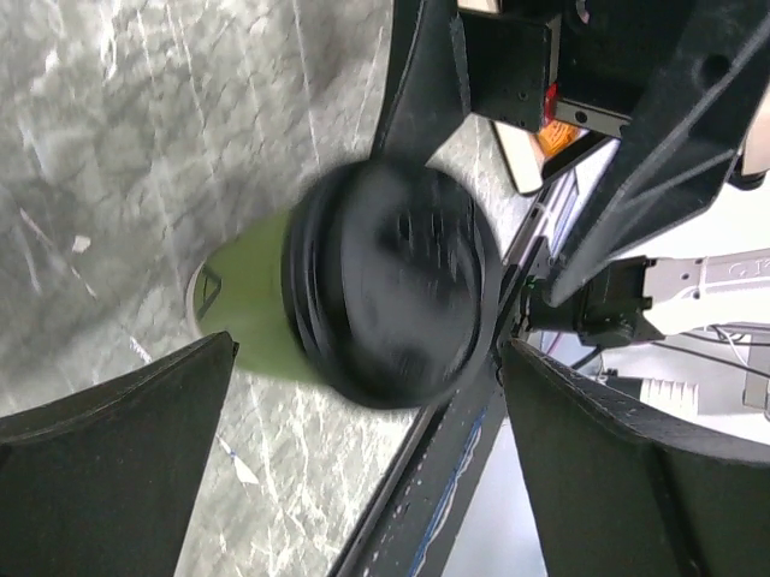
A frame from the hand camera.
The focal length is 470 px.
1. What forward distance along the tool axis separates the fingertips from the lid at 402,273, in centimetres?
1.4 cm.
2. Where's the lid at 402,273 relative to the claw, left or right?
Right.
